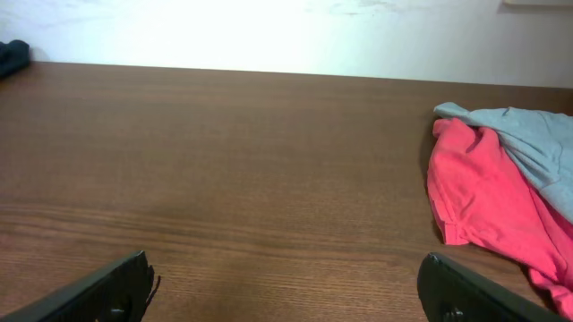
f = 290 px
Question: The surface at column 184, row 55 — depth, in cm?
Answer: The depth is 57.2 cm.

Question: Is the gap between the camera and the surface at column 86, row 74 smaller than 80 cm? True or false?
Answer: true

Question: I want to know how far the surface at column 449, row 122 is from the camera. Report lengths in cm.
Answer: I'd estimate 38.9 cm.

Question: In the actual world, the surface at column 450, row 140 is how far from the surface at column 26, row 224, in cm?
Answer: That's roughly 46.0 cm.

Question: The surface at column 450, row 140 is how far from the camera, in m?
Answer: 0.351 m.

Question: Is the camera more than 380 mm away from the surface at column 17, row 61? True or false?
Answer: true

